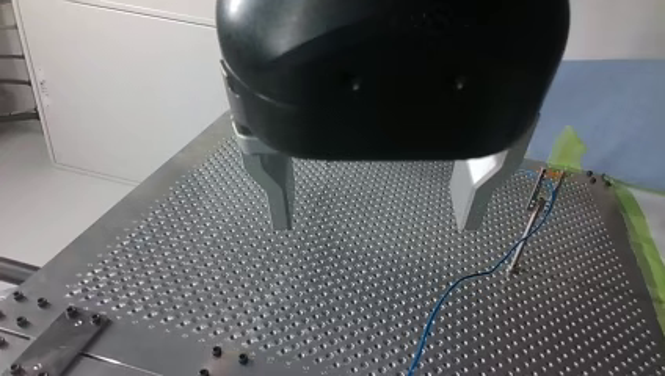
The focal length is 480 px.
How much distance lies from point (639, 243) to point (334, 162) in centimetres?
54.2

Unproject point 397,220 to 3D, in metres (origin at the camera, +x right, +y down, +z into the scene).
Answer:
(0.097, 0.028, 0.772)

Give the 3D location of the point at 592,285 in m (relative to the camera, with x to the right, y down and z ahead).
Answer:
(0.368, 0.120, 0.693)

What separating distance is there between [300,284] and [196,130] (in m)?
1.27

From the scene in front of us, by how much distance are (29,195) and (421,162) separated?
1645mm

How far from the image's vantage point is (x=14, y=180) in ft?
6.33

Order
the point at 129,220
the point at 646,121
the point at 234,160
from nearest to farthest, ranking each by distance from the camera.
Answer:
the point at 129,220 → the point at 234,160 → the point at 646,121

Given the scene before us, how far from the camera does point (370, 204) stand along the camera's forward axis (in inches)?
31.55

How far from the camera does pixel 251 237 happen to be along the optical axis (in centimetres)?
68.9

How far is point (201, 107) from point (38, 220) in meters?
0.74

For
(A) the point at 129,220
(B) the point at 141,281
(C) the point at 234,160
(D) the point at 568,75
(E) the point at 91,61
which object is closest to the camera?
(B) the point at 141,281

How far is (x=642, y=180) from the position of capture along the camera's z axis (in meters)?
1.11

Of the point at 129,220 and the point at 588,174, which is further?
the point at 588,174

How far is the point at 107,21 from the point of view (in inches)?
62.29

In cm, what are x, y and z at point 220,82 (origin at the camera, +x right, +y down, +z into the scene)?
(-39.5, -40.5, 160.3)

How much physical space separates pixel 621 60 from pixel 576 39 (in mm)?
178

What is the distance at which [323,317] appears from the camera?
1.894 ft

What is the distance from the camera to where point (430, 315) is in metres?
0.60

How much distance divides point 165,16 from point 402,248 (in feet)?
4.06

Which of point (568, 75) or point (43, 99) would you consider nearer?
point (568, 75)

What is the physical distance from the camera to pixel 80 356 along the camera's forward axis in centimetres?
49.1

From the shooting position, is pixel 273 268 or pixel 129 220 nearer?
pixel 273 268

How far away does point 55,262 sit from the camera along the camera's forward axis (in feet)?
1.96
